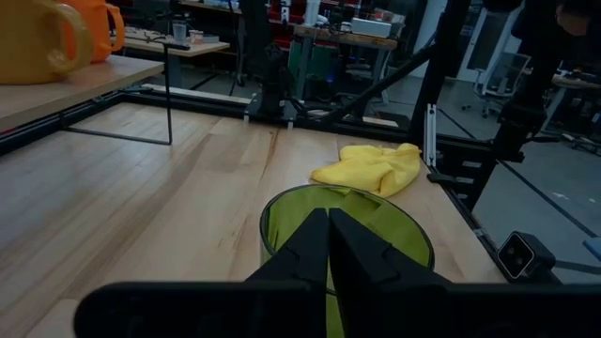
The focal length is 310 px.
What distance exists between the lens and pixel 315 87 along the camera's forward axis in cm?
287.0

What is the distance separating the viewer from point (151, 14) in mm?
2183

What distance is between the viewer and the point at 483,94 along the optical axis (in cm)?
482.0

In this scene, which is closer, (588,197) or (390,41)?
(390,41)

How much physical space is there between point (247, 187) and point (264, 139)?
0.203 metres

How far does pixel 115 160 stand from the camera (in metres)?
0.502

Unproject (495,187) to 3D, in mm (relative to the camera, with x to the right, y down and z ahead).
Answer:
(1702, 134, 2665)

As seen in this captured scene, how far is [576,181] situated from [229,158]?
3806 millimetres

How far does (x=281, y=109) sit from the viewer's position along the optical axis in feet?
2.505

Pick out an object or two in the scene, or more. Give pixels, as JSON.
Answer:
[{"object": "tumbler", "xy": [376, 226]}]

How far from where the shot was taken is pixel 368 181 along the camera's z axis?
1.656 ft

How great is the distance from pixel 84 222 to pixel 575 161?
4.759m

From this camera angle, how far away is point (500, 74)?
4868mm

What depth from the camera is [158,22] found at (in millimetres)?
2155

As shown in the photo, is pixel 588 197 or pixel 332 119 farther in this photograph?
pixel 588 197

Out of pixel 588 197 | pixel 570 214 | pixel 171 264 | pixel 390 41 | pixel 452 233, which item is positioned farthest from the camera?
pixel 588 197

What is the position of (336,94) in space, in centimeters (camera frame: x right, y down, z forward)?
(32.1, -73.6, 287.6)

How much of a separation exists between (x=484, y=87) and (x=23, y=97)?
5731mm
